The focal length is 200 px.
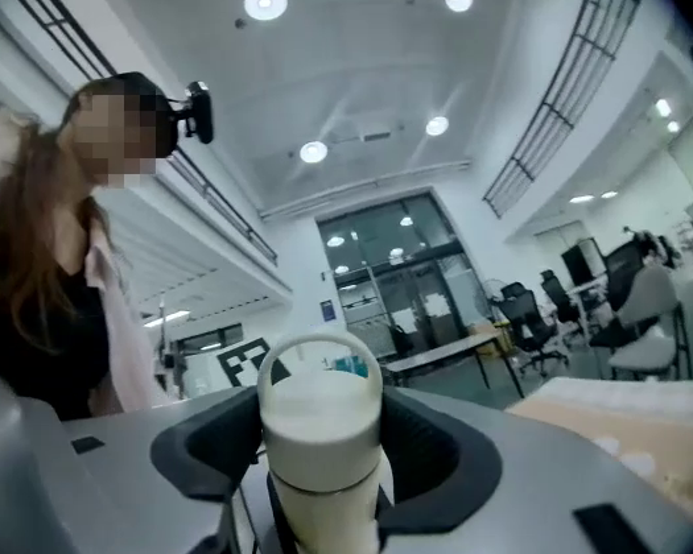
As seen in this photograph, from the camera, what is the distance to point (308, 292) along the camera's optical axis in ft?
15.103

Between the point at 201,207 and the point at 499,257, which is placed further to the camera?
the point at 499,257

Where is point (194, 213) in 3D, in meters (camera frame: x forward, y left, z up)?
(1.659, 1.527, 0.685)

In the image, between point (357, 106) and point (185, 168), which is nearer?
point (185, 168)

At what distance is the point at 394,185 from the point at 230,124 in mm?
4301

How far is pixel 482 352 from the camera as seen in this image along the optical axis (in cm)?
373.4

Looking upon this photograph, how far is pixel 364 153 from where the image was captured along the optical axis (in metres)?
4.620

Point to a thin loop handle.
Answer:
(321, 342)

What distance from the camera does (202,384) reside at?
3571 millimetres

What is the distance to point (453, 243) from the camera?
510.0 centimetres

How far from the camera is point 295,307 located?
448.0 centimetres

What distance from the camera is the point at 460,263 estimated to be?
4931mm

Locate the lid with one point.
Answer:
[321, 417]

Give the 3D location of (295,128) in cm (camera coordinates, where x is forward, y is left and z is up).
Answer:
(358.9, 99.6, 313.9)

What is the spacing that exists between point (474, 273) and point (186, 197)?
19.024ft

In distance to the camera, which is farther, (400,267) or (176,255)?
(400,267)

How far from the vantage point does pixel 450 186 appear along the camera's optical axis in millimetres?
5362

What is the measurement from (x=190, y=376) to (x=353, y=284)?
4.657 m

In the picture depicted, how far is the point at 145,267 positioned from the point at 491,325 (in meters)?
6.339
